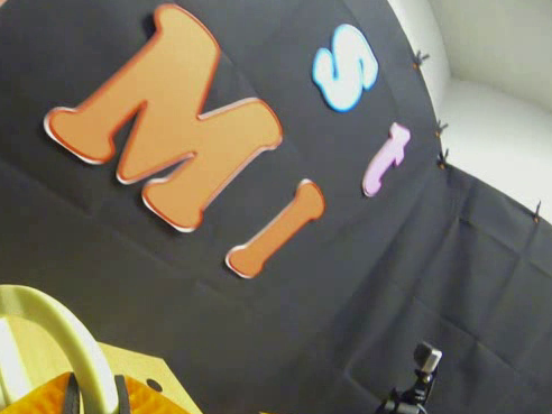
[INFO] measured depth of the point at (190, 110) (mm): 568
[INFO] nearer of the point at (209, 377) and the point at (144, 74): point at (144, 74)
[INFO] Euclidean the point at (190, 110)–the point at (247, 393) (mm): 1091
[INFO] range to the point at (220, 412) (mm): 1108
